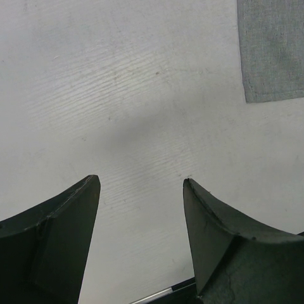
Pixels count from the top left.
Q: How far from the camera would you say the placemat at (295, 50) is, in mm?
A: 292 millimetres
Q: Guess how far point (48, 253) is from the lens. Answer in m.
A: 0.079 metres
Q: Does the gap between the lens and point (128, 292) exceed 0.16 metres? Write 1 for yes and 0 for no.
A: 1
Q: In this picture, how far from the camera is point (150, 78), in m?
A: 0.280 metres
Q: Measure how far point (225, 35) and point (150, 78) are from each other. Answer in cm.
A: 9.6 centimetres
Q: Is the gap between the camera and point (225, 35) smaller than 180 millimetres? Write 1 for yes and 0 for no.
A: 0
